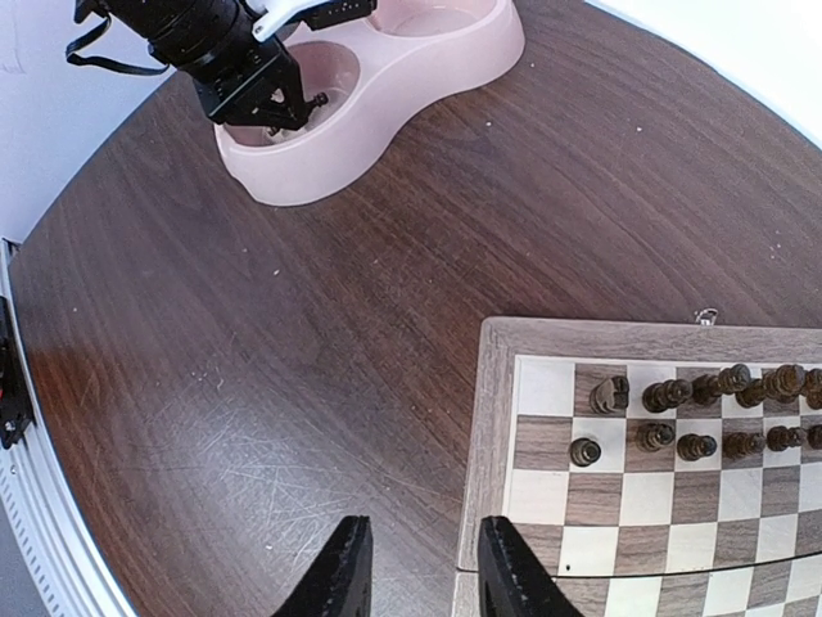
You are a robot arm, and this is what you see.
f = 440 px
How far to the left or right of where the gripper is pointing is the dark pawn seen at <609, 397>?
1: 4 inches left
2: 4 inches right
2

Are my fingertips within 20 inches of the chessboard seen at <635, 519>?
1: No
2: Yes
2

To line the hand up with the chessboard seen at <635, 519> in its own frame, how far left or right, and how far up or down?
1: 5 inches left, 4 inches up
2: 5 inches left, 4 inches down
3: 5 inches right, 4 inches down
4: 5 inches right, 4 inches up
3

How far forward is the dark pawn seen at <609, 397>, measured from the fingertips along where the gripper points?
4 inches

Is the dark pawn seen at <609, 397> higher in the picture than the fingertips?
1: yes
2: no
1

